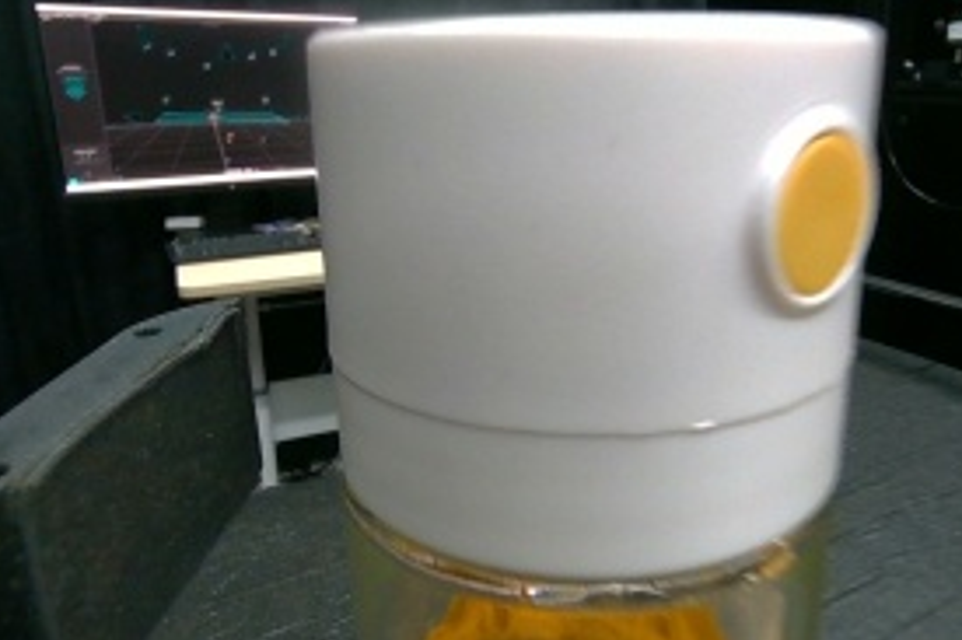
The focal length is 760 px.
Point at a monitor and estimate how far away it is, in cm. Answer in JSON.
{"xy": [176, 82], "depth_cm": 174.7}
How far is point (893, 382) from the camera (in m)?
0.901
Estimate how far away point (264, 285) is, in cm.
146.8
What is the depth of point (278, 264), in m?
1.562
